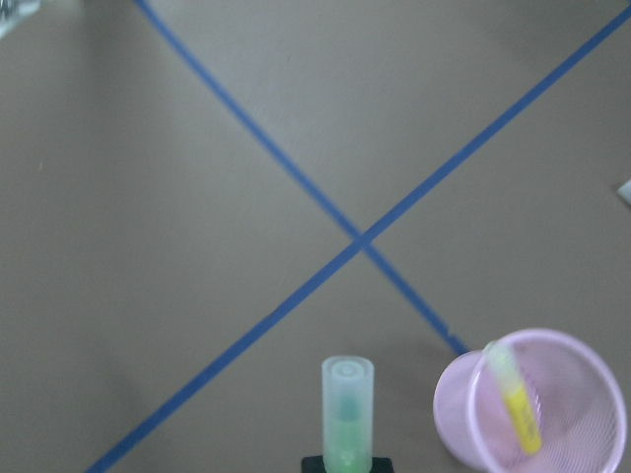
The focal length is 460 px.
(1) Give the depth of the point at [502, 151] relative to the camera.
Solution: 42.8 centimeters
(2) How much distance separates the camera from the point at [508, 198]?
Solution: 41.3 centimeters
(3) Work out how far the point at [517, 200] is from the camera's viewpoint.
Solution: 41.2 centimeters
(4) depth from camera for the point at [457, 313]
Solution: 37.9 centimeters
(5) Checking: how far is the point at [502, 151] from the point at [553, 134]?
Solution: 5.4 centimeters
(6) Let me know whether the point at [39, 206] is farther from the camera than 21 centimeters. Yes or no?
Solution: yes
